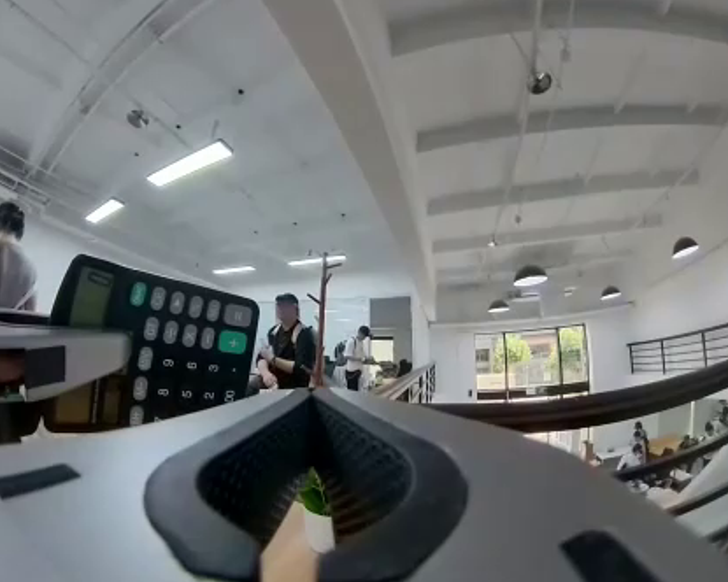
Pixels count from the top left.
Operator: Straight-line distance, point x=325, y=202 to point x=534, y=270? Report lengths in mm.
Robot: 3684 millimetres
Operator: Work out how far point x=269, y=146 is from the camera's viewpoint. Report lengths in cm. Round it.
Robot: It's roughly 316 centimetres from the lens.
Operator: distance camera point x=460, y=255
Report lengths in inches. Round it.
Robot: It's 259 inches away.
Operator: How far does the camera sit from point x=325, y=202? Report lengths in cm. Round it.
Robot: 468 centimetres from the camera.
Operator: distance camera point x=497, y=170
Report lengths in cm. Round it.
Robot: It's about 390 centimetres away.
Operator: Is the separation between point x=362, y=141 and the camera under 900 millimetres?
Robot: no
